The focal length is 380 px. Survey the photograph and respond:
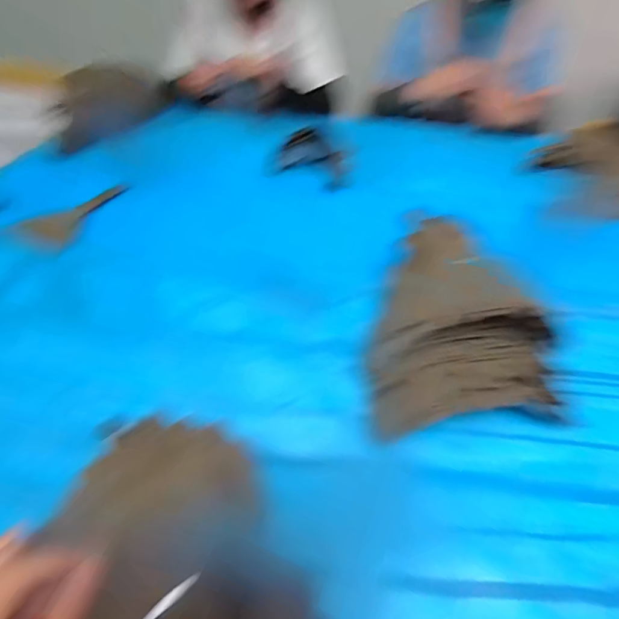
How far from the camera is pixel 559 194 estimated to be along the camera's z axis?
758 mm

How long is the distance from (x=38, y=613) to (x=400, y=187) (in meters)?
0.810

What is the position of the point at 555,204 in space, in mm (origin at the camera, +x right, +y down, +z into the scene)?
(483, -206, 753)

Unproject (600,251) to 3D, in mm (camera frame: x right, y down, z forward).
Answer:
(516, -102, 681)

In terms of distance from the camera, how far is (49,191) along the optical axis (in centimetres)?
69.4

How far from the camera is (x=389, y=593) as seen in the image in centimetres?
29.4

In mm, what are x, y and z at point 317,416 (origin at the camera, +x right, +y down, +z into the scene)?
(9, 114, 408)

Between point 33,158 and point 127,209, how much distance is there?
0.284 meters

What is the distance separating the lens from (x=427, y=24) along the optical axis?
1.033 metres

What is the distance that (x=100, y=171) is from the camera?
77.7 cm

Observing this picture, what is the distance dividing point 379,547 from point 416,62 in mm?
1212

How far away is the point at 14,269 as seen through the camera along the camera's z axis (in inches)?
21.11

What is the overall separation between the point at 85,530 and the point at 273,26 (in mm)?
1193

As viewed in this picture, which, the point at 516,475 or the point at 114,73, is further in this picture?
the point at 114,73

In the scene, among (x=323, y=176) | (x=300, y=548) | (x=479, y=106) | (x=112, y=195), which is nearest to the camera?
(x=300, y=548)

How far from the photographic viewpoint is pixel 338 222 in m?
0.787

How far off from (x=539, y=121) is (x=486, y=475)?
1024 millimetres

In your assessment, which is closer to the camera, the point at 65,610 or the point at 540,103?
the point at 65,610

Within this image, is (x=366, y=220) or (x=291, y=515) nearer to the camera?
(x=291, y=515)

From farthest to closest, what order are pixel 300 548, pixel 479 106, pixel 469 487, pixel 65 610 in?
pixel 479 106 → pixel 469 487 → pixel 300 548 → pixel 65 610

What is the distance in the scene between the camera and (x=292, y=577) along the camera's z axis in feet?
0.920

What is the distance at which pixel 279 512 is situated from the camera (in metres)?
0.308

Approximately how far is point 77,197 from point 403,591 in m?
0.790
